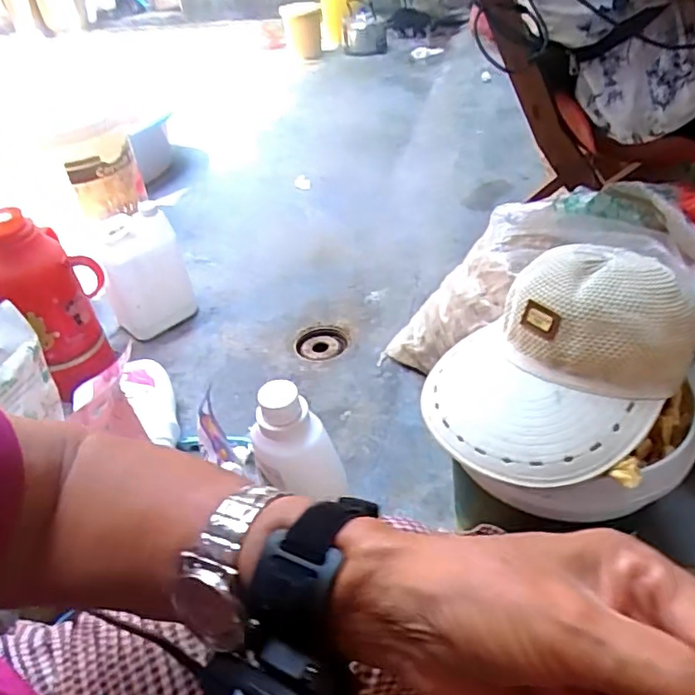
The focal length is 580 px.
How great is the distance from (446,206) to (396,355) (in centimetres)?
65.8

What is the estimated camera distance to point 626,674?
0.515ft

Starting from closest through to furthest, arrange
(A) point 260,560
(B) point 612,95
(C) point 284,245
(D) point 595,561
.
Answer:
(D) point 595,561 < (A) point 260,560 < (B) point 612,95 < (C) point 284,245

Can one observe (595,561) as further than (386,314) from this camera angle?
No

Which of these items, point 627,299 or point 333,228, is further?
point 333,228

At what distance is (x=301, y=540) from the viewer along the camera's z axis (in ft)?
0.746

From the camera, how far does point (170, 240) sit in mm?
1236

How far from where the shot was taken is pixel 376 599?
204 millimetres

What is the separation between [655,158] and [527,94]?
23.9cm

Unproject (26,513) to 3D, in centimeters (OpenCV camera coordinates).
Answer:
(-14.3, 7.4, 25.8)

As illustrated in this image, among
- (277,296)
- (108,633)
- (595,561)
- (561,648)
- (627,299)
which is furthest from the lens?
(277,296)

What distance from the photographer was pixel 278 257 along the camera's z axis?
1.543 metres

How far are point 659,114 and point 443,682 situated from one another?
0.904 m

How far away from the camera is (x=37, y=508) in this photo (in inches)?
10.35

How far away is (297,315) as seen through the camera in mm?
1343

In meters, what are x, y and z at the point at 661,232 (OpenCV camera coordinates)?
(0.487, -0.178, 0.895)

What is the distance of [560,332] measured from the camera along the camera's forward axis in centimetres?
55.3

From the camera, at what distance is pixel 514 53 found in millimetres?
833

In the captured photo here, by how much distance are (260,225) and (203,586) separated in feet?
5.018

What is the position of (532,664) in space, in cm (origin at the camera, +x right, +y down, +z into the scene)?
(5.4, 9.3, 16.8)

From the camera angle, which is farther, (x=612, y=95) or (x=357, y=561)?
(x=612, y=95)

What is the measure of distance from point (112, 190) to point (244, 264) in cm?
38.5

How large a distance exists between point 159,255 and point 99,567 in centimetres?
107.0
